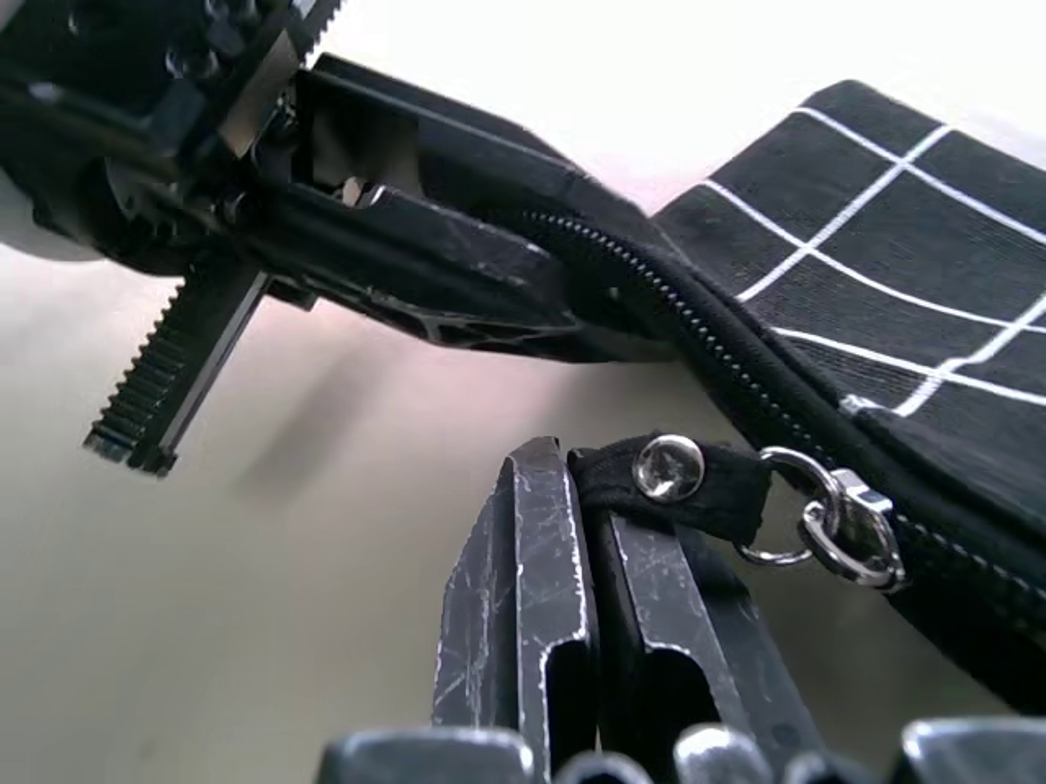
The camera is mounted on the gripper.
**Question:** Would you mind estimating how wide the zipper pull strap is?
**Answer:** Something like 0.011 m.

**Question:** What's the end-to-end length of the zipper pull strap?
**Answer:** About 0.024 m, I think.

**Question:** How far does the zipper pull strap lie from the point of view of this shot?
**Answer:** Roughly 0.072 m.

